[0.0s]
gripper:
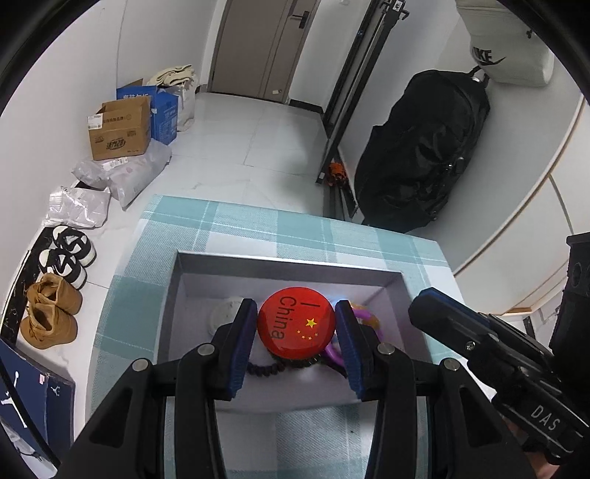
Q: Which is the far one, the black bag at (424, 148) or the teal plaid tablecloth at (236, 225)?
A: The black bag lies farther out.
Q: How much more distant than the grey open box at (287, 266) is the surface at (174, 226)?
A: 0.058 meters more distance.
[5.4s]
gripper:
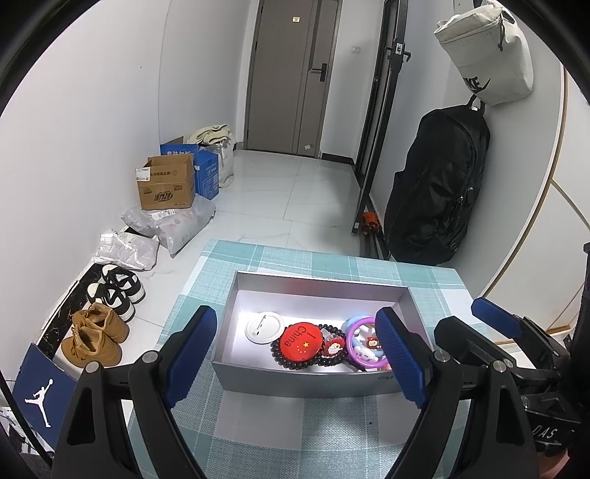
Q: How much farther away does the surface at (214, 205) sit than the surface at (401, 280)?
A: Roughly 0.808 meters.
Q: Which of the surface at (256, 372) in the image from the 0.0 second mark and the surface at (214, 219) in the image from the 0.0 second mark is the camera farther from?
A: the surface at (214, 219) in the image from the 0.0 second mark
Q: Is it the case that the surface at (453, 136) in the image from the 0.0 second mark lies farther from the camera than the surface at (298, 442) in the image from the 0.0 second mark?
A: Yes.
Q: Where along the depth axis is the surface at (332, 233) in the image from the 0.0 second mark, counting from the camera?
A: About 0.280 meters from the camera.
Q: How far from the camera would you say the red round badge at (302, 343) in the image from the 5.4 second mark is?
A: Depth: 0.200 meters.
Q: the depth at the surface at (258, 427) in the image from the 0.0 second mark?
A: Around 0.127 meters.
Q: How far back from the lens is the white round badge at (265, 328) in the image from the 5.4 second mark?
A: About 0.224 meters from the camera.
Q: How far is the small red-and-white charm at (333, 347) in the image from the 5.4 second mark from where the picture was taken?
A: That's 0.202 meters.
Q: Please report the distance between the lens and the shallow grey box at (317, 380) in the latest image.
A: I'd estimate 0.142 meters.
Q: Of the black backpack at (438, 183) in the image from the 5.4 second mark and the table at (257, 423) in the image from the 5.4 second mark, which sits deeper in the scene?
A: The black backpack is deeper.
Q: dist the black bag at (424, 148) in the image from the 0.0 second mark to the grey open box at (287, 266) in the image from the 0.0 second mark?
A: Estimated: 0.394 meters.
